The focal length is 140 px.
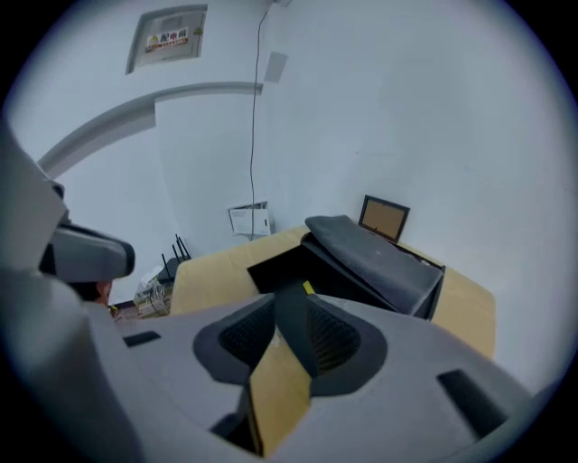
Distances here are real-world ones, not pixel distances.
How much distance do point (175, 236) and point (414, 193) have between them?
123.7cm

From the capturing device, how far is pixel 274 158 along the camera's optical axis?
2.840 feet

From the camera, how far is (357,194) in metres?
0.454

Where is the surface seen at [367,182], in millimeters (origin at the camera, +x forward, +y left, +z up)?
(405, -256, 153)

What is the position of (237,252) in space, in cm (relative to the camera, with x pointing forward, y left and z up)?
(36.2, 14.5, -6.7)

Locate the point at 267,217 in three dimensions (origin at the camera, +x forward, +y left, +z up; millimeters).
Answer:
(887, 146, 72)

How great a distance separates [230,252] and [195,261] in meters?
0.102

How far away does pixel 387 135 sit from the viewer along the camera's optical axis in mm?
293

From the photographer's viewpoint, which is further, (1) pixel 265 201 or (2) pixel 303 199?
(1) pixel 265 201

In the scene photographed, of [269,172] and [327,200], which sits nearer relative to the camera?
[327,200]

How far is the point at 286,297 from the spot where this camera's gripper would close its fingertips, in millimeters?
143

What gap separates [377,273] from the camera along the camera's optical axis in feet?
0.532

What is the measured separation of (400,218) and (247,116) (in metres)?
0.964

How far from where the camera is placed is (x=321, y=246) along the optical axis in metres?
0.249

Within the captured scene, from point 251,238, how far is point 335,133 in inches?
32.68

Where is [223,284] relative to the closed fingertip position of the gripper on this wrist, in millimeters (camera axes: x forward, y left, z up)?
(156, 135, -67)

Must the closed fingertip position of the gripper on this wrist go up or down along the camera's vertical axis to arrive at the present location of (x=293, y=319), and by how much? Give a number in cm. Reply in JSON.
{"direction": "down", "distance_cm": 9.3}

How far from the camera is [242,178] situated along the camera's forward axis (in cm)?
85.5

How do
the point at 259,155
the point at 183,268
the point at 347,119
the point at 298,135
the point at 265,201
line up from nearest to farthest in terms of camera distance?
1. the point at 183,268
2. the point at 347,119
3. the point at 298,135
4. the point at 259,155
5. the point at 265,201

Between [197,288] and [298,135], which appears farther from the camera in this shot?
[298,135]

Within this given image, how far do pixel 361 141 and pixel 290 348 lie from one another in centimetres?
55.2

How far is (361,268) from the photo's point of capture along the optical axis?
0.588ft

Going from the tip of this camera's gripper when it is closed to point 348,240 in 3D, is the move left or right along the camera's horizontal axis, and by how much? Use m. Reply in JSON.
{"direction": "right", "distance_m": 0.114}

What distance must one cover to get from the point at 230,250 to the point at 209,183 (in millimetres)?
629

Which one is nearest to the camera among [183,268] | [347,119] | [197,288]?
[197,288]

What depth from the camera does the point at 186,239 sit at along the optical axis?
82.6cm

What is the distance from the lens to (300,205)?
78.2 centimetres
